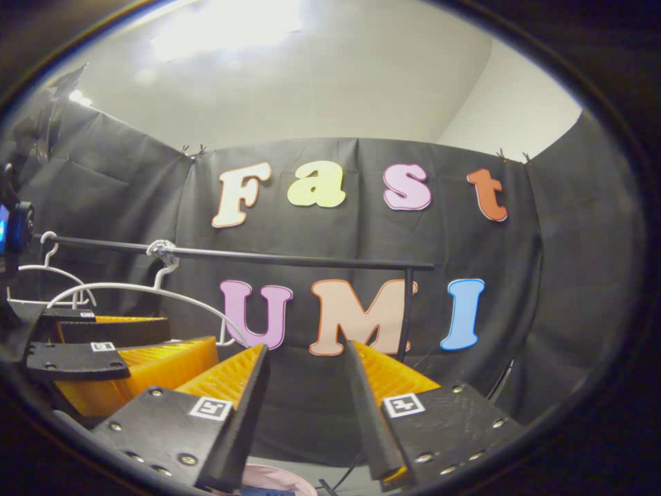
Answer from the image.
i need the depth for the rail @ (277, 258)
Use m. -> It's 0.360 meters away.
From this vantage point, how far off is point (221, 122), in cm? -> It's 140.8 centimeters away.
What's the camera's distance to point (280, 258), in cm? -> It's roughly 36.1 centimeters from the lens.
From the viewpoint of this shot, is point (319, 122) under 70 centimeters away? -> nope
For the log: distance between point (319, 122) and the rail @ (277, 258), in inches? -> Around 67.5 inches, point to point.
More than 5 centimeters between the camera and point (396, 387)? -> yep
